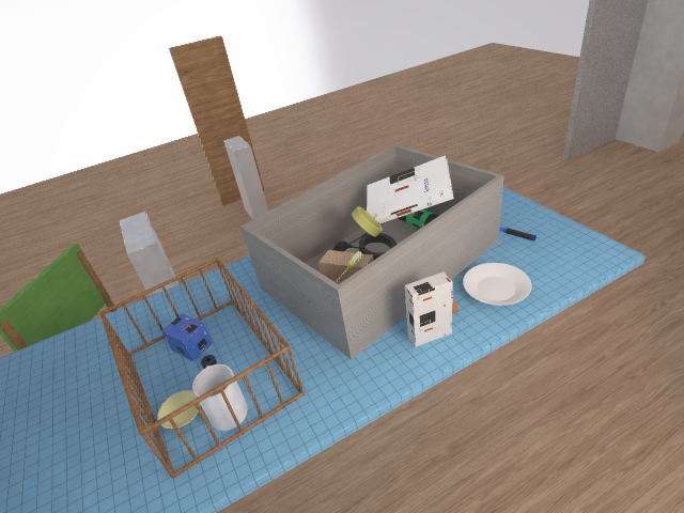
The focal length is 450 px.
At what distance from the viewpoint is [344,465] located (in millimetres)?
1764

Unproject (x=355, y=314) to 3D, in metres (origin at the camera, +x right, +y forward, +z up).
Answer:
(0.030, 0.999, -0.130)

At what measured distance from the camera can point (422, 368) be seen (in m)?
1.010

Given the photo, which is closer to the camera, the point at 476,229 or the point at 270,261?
the point at 270,261

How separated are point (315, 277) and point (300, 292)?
0.126 metres

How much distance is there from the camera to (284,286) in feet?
3.791

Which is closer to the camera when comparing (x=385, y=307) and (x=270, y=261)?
(x=385, y=307)

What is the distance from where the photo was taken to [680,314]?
6.966 ft

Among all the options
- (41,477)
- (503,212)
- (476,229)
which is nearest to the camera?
(41,477)

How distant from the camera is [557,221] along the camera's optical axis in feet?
4.516

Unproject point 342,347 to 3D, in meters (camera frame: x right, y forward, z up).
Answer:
(0.001, 1.061, -0.216)

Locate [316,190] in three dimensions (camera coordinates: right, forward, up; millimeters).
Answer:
(-73, 1303, 191)

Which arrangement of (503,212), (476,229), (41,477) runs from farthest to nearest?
(503,212)
(476,229)
(41,477)

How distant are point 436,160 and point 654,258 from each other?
74.27 inches

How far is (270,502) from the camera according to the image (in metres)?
1.688

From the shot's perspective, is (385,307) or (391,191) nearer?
(385,307)

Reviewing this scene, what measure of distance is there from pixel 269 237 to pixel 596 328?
170.6 cm

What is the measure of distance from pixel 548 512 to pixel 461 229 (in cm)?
109.1

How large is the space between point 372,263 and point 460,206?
0.300 metres

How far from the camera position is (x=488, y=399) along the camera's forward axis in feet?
6.260

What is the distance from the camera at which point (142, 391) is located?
1.055m

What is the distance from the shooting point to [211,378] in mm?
965

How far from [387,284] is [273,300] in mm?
382
